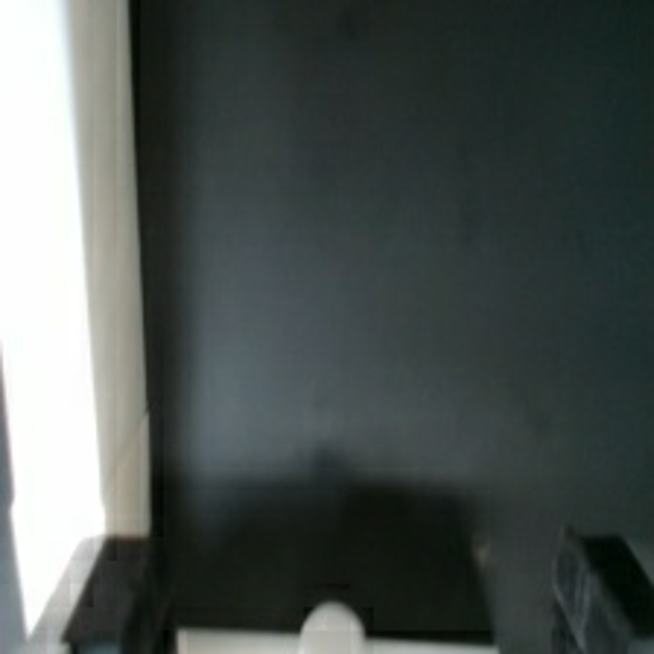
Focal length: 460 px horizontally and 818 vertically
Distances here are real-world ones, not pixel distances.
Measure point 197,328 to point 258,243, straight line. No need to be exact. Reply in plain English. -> Roughly 1 inch.
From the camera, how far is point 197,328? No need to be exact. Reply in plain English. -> It's about 5 inches away.
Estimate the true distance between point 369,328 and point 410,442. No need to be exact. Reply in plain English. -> I'd say 1 inch.
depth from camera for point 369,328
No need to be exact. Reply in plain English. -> Roughly 5 inches.
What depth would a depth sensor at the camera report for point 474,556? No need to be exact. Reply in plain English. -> Around 6 inches.
